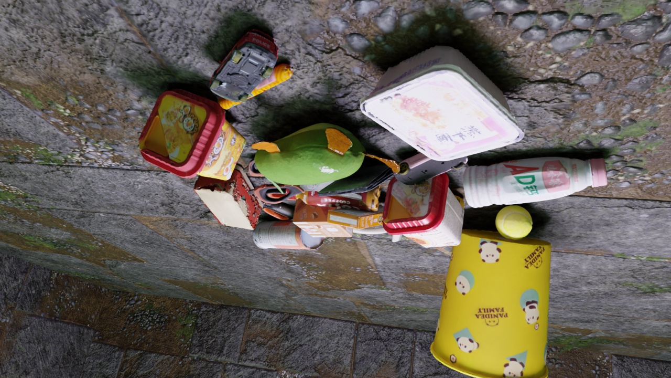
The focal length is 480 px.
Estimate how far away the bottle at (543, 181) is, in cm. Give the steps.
Edges: (463, 188), (605, 171)
Physical size across the view ≈ 21.8 cm
Size in the image = sqrt((605 - 463)^2 + (188 - 171)^2) = 143 px
Depth = focal length * physical size / size in the image = 480 * 21.8 / 143 = 73.2 cm
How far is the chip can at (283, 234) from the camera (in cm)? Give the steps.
Edges: (252, 237), (323, 238)
Physical size across the view ≈ 17.0 cm
Size in the image = sqrt((323 - 252)^2 + (238 - 237)^2) = 71 px
Depth = focal length * physical size / size in the image = 480 * 17.0 / 71 = 114.9 cm
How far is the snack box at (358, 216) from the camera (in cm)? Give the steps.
Edges: (327, 220), (382, 217)
Physical size across the view ≈ 10.6 cm
Size in the image = sqrt((382 - 327)^2 + (220 - 217)^2) = 55 px
Depth = focal length * physical size / size in the image = 480 * 10.6 / 55 = 92.5 cm
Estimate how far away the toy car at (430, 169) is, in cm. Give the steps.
Edges: (401, 182), (466, 157)
Physical size across the view ≈ 11.0 cm
Size in the image = sqrt((466 - 401)^2 + (182 - 157)^2) = 70 px
Depth = focal length * physical size / size in the image = 480 * 11.0 / 70 = 75.4 cm
